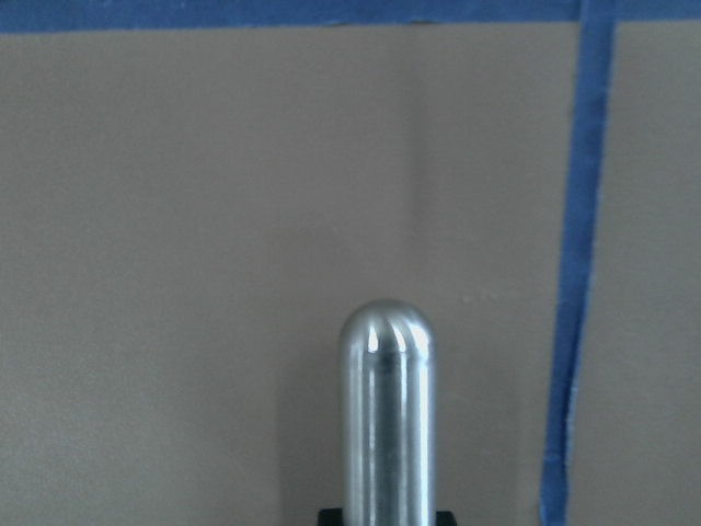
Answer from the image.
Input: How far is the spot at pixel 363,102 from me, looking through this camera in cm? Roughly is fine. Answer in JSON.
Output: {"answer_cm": 14}
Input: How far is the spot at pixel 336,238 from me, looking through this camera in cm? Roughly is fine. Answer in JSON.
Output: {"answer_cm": 15}
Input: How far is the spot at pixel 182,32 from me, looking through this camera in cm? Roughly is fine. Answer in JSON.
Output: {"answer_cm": 14}
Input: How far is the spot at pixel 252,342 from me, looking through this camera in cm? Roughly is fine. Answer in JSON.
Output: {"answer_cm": 16}
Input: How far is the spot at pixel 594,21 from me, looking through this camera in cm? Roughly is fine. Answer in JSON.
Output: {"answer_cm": 14}
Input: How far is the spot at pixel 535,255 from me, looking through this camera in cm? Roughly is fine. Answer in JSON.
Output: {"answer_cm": 15}
